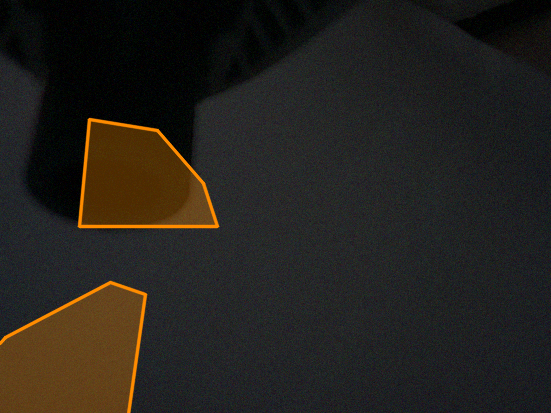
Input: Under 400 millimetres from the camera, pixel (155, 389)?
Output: Yep.
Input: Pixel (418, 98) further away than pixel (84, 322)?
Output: Nope.
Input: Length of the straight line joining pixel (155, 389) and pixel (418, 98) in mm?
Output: About 245 millimetres.
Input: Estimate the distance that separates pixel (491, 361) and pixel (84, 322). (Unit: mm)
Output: About 265 millimetres.
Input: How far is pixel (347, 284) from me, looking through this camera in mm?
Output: About 238 millimetres.
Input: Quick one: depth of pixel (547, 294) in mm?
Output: About 241 millimetres.
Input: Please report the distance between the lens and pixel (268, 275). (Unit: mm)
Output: About 235 millimetres.
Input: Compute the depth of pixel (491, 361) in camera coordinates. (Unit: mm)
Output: About 259 millimetres.
